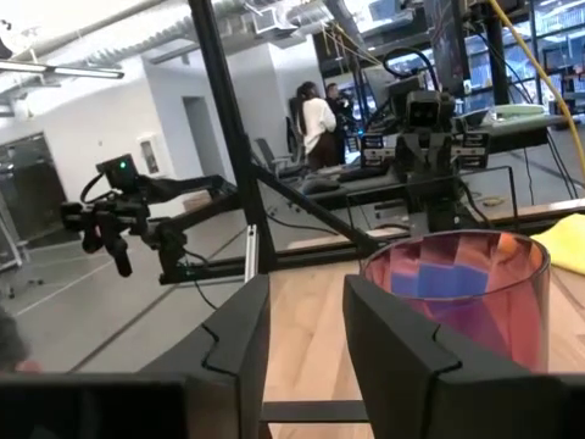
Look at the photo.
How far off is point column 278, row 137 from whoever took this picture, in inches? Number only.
218.7

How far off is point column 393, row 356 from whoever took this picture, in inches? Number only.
3.0

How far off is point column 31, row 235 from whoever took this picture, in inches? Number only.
204.9

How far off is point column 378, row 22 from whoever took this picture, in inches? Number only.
206.7

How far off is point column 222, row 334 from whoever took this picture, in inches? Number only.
2.7

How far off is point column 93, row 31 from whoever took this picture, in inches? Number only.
191.8

